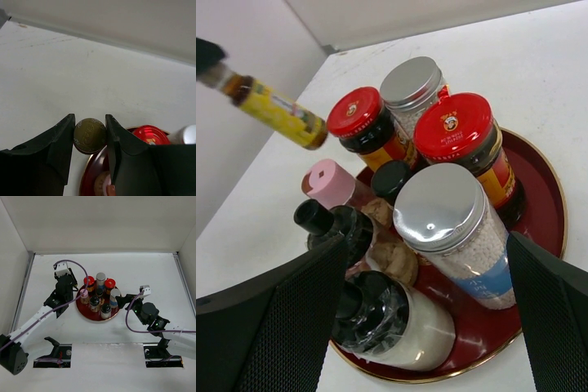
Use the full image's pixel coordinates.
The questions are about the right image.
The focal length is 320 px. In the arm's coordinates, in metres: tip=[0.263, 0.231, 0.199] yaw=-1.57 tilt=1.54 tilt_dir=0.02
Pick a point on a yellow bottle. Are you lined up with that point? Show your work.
Yellow bottle: pixel (273, 111)
Going straight down, the gripper lands at: (523, 334)
Offset right in the image ~ -0.180 m
Offset up in the image ~ 0.199 m
Image right, in the arm's axes = (cos(yaw), sin(yaw)) = (cos(-1.57), sin(-1.57)) = (0.001, -1.000)
Image up, in the arm's axes = (-sin(yaw), cos(yaw)) = (1.000, 0.001)
Move = offset right * image right + offset up * image up = -0.180 * (0.001, -1.000) + 0.199 * (1.000, 0.001) = (0.199, 0.180) m
New position = tip + move = (0.263, 0.231) + (0.199, 0.180) = (0.462, 0.411) m
Length of the move = sqrt(0.199**2 + 0.180**2) = 0.268 m
Lined up (within 0.02 m)? 0.268 >= 0.02, so no
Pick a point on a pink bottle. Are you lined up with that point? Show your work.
Pink bottle: pixel (329, 180)
Going straight down, the gripper lands at: (523, 334)
Offset right in the image ~ -0.145 m
Offset up in the image ~ 0.139 m
Image right, in the arm's axes = (cos(yaw), sin(yaw)) = (cos(-1.57), sin(-1.57)) = (0.001, -1.000)
Image up, in the arm's axes = (-sin(yaw), cos(yaw)) = (1.000, 0.001)
Move = offset right * image right + offset up * image up = -0.145 * (0.001, -1.000) + 0.139 * (1.000, 0.001) = (0.139, 0.145) m
New position = tip + move = (0.263, 0.231) + (0.139, 0.145) = (0.402, 0.376) m
Length of the move = sqrt(0.139**2 + 0.145**2) = 0.201 m
Lined up (within 0.02 m)? 0.201 >= 0.02, so no
